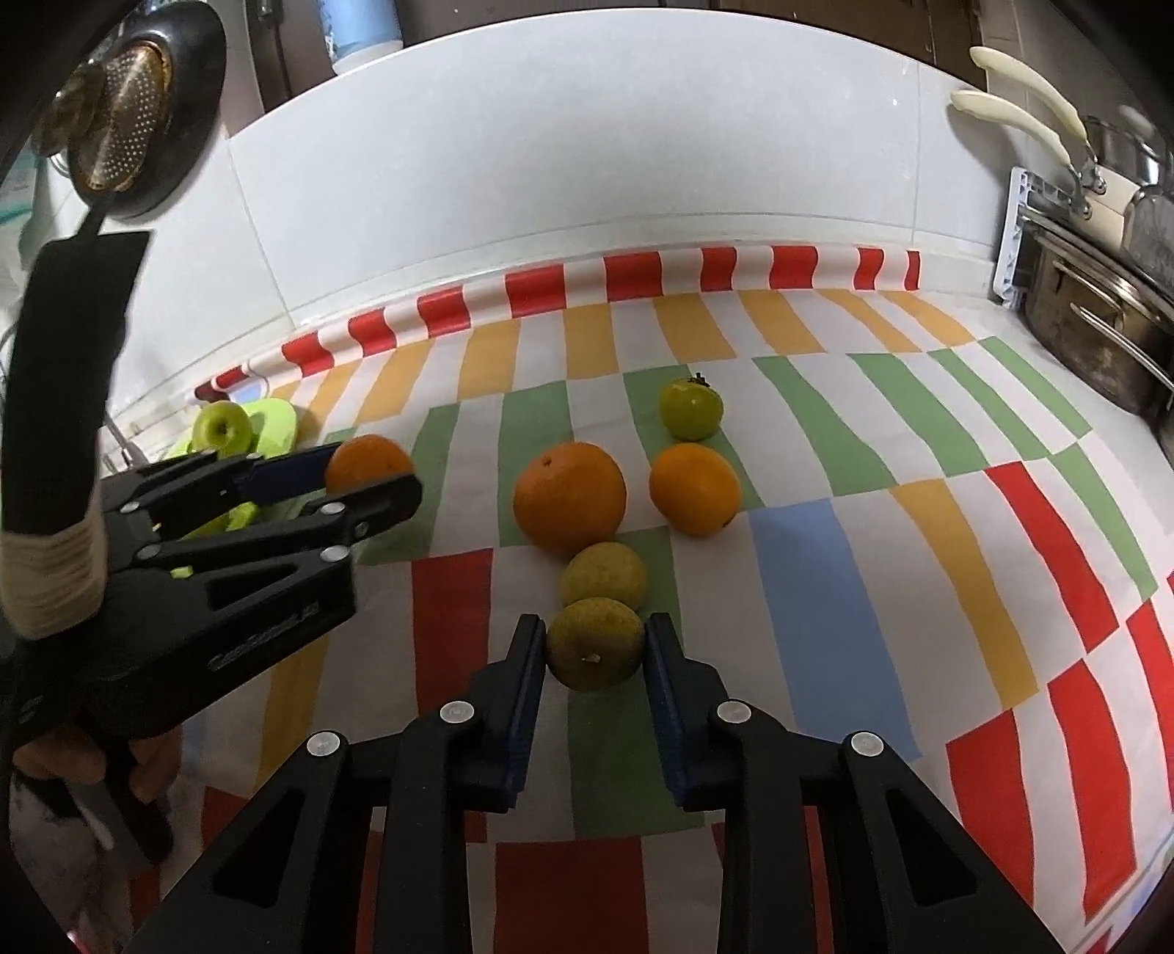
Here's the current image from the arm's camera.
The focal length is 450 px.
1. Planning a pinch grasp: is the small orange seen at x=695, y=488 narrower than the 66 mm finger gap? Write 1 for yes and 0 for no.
1
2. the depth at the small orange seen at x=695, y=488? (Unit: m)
0.156 m
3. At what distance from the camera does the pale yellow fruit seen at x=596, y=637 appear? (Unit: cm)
10.9 cm
